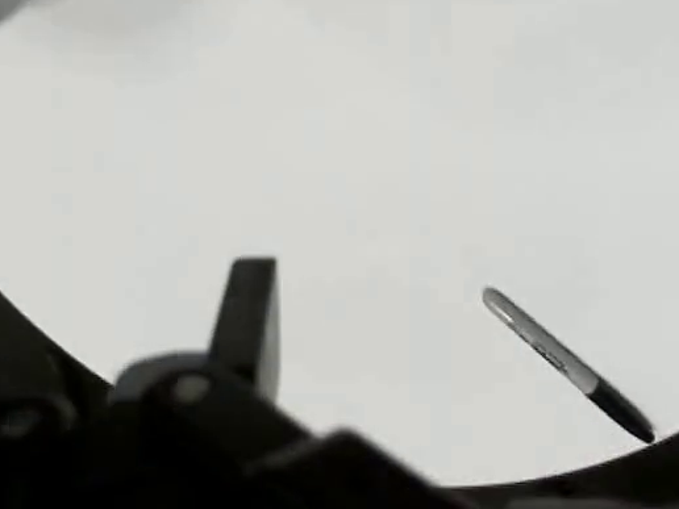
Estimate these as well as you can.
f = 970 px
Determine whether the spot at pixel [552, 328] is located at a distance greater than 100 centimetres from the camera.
No.
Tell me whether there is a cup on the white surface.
No, there is no cup on the white surface.
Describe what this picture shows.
A marker or pen with a grey body and a black end lies on a plain white surface with a curved edge, with part of a dark gripper in the lower left.
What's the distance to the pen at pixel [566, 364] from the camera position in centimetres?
57.2 centimetres.
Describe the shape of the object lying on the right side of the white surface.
It is long, thin and straight with rounded ends.
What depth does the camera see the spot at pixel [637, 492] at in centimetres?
161.4 centimetres.
